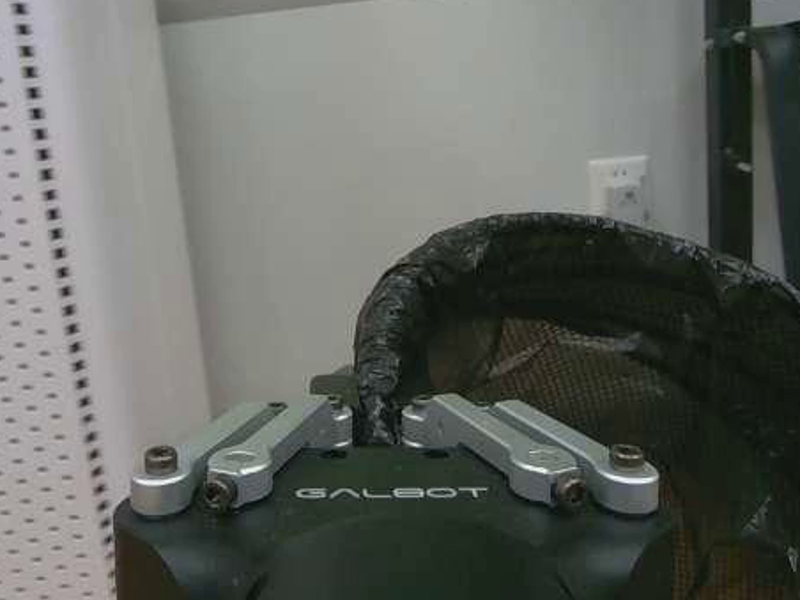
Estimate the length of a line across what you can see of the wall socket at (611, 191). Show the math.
Physical size ≈ 8.0 cm
Endpoints: (590, 191), (648, 191)
Size in the image = 648 - 590 = 58 px
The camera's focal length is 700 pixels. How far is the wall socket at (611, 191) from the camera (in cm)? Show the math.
Depth = focal length · physical size / size in the image = 700 · 8.0 / 58 = 96.6 cm
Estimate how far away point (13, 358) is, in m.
0.495
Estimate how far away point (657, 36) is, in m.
0.963
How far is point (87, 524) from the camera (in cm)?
51.7
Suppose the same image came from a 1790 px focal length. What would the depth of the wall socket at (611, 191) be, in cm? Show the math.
Depth = focal length · physical size / size in the image = 1790 · 8.0 / 58 = 246.9 cm
